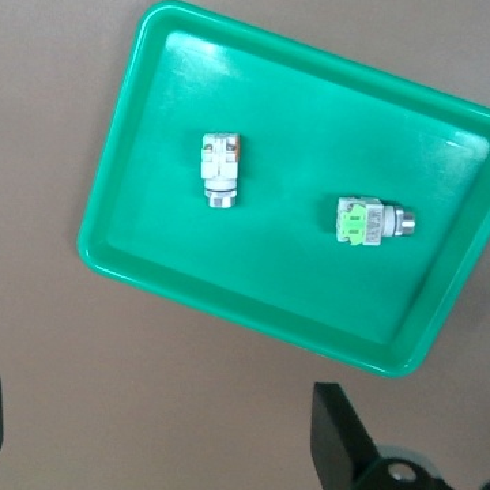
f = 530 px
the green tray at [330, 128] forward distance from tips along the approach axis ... 306 mm
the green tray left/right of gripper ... right
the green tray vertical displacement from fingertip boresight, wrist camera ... up 109 mm
